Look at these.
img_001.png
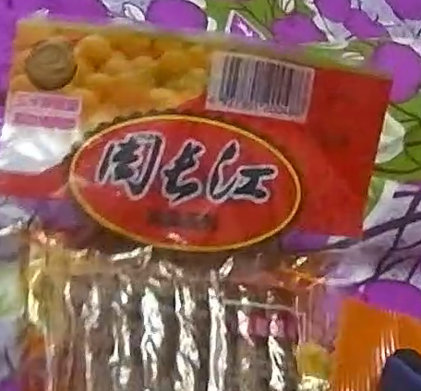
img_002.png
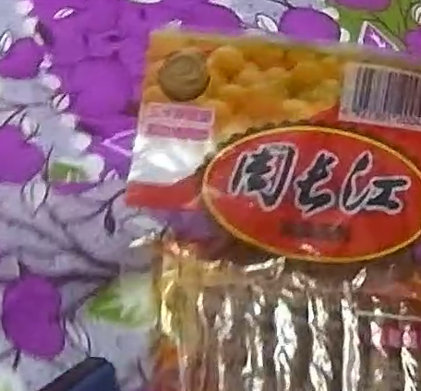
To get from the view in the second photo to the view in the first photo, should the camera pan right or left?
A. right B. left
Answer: A. right
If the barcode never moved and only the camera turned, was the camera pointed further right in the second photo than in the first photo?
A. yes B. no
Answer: B. no
